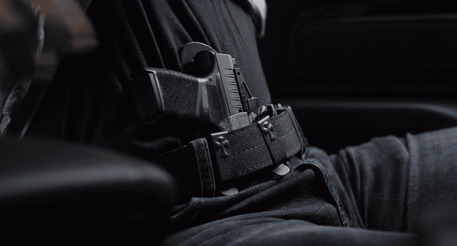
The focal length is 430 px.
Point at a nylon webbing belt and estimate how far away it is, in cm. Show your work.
Pixel: (233, 153)
Opposite edges: (172, 174), (300, 130)
Span in the image = √((300 - 172)² + (174 - 130)²) = 135 px
True span ≈ 13.4 cm
Depth = focal length × true span / span in the image = 430 × 13.4 / 135 = 42.7 cm
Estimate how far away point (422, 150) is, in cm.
59.7
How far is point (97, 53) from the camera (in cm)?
40.8
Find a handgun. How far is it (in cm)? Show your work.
Pixel: (193, 89)
Opposite edges: (132, 93), (246, 86)
Span in the image = √((246 - 132)² + (93 - 86)²) = 114 px
True span ≈ 11.6 cm
Depth = focal length × true span / span in the image = 430 × 11.6 / 114 = 43.8 cm
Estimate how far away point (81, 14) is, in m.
0.403
